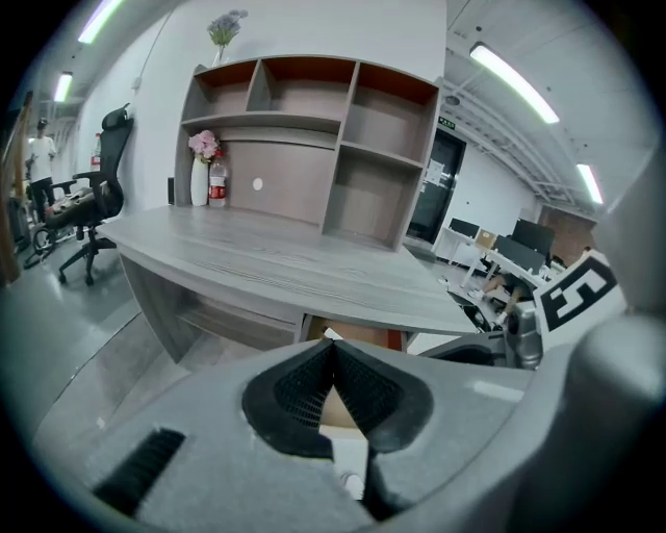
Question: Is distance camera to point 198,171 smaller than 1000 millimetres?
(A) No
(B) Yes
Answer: (B)

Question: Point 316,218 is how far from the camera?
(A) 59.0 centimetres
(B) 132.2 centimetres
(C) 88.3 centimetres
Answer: (A)

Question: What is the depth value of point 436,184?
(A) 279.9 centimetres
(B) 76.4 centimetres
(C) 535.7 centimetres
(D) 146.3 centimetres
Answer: (A)

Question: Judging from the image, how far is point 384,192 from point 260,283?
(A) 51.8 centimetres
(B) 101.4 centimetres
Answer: (A)

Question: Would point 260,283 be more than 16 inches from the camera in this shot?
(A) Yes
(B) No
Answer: (B)

